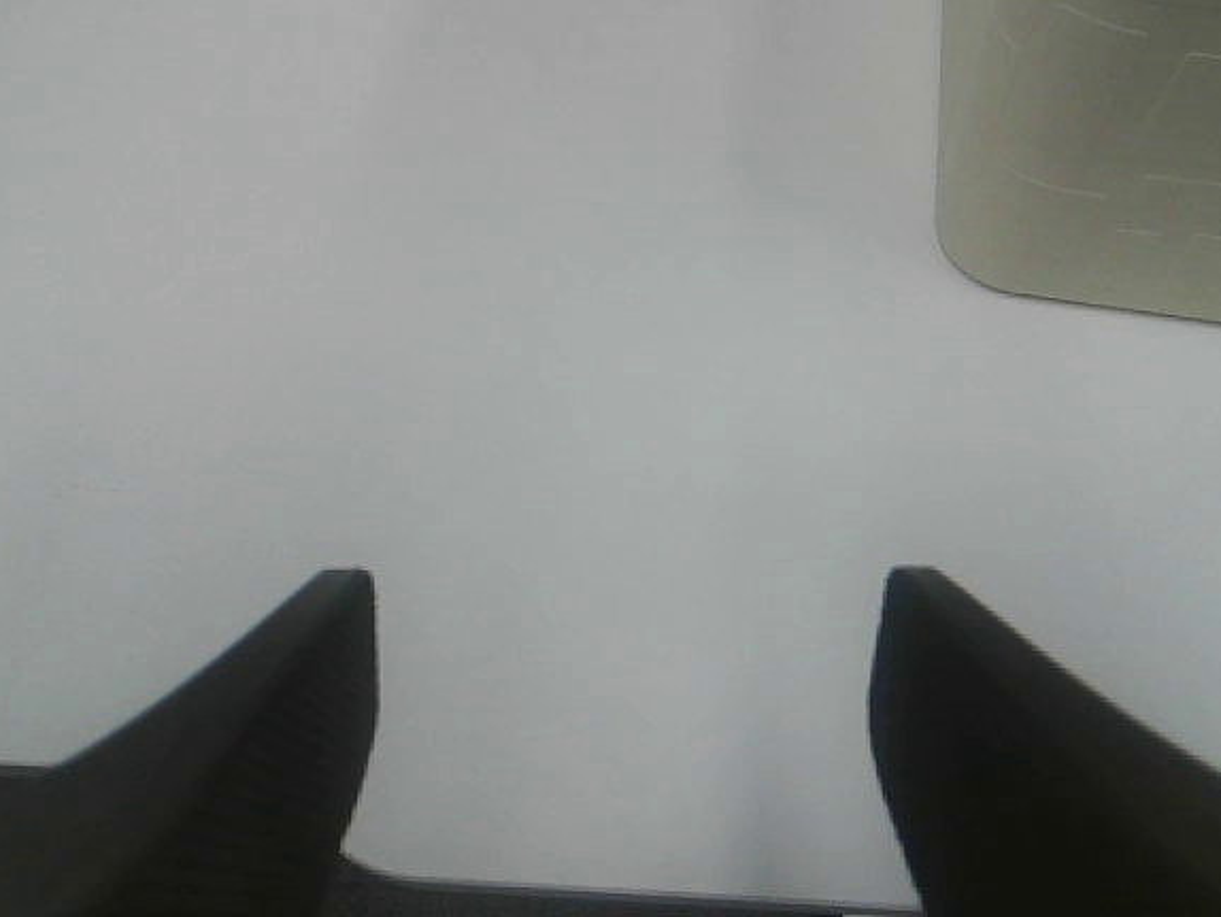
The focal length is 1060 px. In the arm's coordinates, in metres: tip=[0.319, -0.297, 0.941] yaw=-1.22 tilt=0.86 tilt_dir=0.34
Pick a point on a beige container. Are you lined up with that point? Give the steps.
Beige container: pixel (1124, 98)
Spot straight below the gripper: (593, 829)
Error right in the picture ≈ 0.157 m
Error up in the picture ≈ 0.195 m
Picture right, in the arm's axes = (cos(yaw), sin(yaw)) = (cos(-1.22), sin(-1.22)) = (0.344, -0.939)
Picture up, in the arm's axes = (-sin(yaw), cos(yaw)) = (0.939, 0.344)
Move = error right × picture right + error up × picture up = 0.157 × (0.344, -0.939) + 0.195 × (0.939, 0.344) = (0.237, -0.080) m
Target = tip + move = (0.319, -0.297) + (0.237, -0.080) = (0.556, -0.377) m
Length of the move = √(0.237² + (-0.080)²) = 0.250 m
Lined up (within 0.02 m)? 0.250 ≥ 0.02, so no
